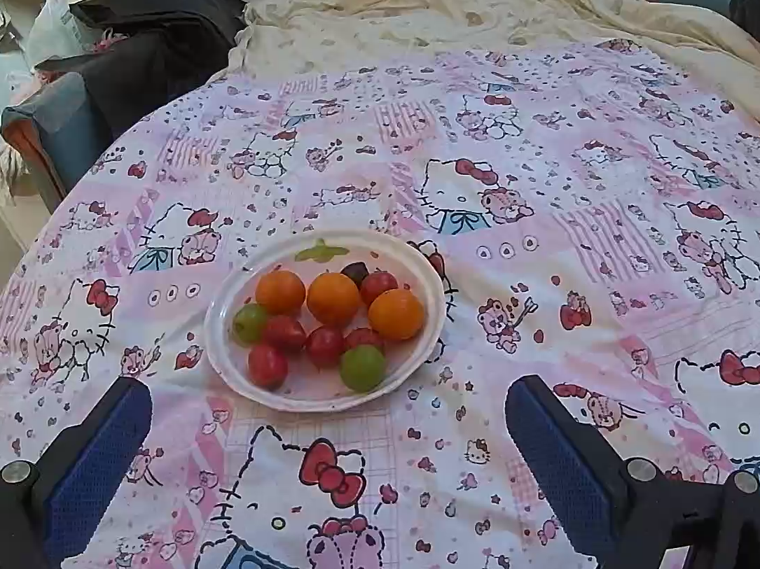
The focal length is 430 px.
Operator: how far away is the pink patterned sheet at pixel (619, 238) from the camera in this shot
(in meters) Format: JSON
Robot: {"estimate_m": 0.329}
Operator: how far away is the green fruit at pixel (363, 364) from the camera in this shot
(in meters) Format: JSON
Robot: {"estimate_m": 0.289}
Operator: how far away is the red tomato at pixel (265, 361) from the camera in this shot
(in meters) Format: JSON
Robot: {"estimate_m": 0.315}
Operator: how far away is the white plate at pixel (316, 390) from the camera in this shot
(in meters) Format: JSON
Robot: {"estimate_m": 0.312}
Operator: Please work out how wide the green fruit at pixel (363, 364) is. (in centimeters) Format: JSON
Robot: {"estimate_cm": 3.3}
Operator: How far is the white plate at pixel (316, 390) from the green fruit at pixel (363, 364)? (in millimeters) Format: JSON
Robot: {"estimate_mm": 48}
